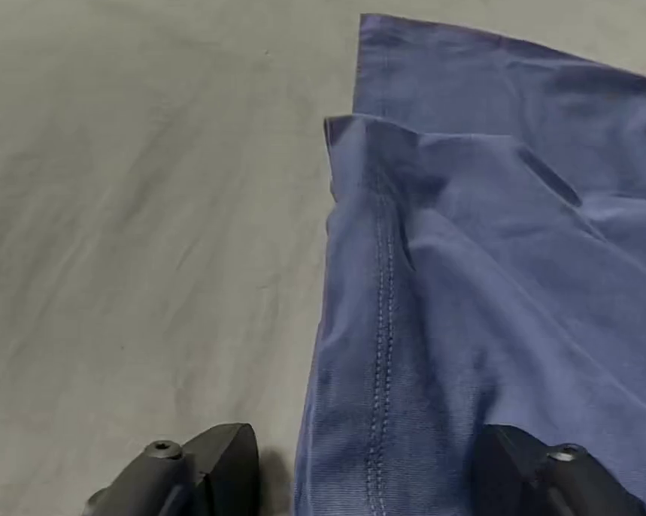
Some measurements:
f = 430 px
Between the shirt located at (623, 287) and the point at (265, 442), what's closest to the camera? Answer: the point at (265, 442)
Which of the point at (536, 269) and the point at (398, 130) is at the greater distance from the camera? Answer: the point at (398, 130)
how far away is the point at (265, 442) from the point at (155, 242)
(Unit: centimeters) Answer: 8.2cm
